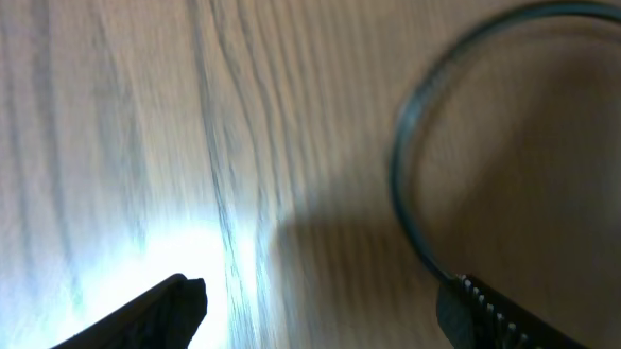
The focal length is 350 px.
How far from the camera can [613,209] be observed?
0.413ft

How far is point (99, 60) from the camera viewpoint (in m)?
0.149

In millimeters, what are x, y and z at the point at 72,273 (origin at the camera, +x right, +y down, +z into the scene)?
(-97, 40, 143)

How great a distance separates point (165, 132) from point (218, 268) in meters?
0.060

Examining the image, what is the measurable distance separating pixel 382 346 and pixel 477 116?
9.7 cm

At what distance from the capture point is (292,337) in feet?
0.441

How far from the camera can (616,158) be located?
12.7 cm

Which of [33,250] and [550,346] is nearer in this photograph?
[550,346]

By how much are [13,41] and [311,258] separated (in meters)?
0.159

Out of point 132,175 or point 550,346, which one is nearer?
point 550,346

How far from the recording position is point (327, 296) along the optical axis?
134mm

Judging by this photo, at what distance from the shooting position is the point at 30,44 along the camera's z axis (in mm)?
152

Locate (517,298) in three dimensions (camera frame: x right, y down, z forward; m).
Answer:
(0.079, 0.047, 0.127)

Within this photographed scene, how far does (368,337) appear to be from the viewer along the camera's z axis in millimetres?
132

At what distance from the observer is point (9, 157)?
150 millimetres

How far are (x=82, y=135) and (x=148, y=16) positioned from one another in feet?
0.189

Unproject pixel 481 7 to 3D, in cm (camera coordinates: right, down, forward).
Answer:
(6.9, -6.7, 13.6)

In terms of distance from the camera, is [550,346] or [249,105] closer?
[550,346]

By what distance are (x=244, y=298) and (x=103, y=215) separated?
6.8 cm

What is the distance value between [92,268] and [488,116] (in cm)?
17.0

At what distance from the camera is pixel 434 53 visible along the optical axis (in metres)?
0.136
